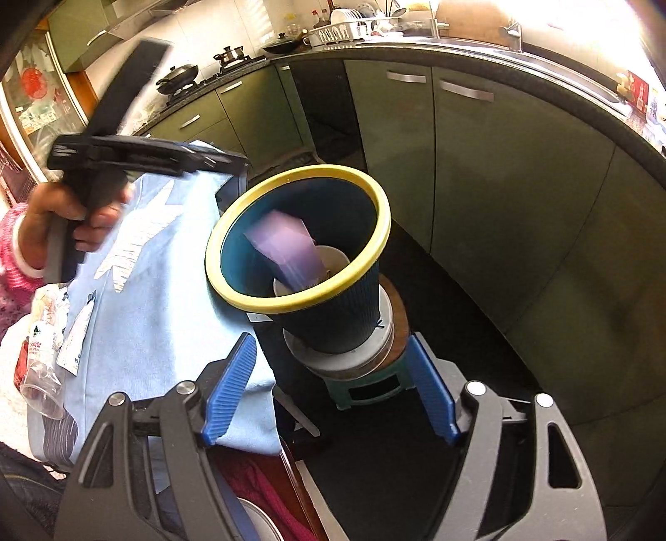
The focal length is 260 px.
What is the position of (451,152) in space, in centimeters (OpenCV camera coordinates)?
(29.4, -29.0, 51.4)

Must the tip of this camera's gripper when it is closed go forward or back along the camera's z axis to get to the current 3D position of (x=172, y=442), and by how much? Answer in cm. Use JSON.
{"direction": "back", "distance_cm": 8.1}

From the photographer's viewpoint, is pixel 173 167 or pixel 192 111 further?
pixel 192 111

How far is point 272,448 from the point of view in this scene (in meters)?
0.215

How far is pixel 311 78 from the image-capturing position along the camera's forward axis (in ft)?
2.993

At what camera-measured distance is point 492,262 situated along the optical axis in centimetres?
58.5

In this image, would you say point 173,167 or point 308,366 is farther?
point 308,366

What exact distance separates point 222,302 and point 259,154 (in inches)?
63.78

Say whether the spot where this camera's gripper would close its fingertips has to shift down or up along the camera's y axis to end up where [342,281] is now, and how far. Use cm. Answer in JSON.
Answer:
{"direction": "up", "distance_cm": 2.9}

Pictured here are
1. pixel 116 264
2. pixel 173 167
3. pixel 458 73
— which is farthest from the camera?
pixel 458 73

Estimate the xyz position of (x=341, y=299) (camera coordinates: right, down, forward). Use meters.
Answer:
(0.013, 0.028, 0.275)

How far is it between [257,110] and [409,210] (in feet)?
3.981

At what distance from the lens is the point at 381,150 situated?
32.43 inches

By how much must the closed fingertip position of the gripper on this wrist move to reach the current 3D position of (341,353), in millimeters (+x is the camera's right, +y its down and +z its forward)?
(21, 109, 322)

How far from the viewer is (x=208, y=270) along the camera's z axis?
0.919 ft

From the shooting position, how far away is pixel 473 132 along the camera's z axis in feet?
1.362

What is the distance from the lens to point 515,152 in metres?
0.343

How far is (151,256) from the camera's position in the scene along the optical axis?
0.264 meters

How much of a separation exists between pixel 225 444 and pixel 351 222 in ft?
1.072

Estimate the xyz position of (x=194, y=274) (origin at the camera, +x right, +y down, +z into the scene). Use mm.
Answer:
(-147, 1, 253)

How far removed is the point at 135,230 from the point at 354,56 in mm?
753

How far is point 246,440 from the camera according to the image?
0.621 ft

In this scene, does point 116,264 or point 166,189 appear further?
point 166,189

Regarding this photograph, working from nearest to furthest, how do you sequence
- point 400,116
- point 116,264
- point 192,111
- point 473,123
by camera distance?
point 116,264 < point 473,123 < point 400,116 < point 192,111

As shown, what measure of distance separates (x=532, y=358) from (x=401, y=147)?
763mm

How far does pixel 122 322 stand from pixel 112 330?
23 mm

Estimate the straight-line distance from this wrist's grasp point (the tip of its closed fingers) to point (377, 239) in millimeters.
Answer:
145
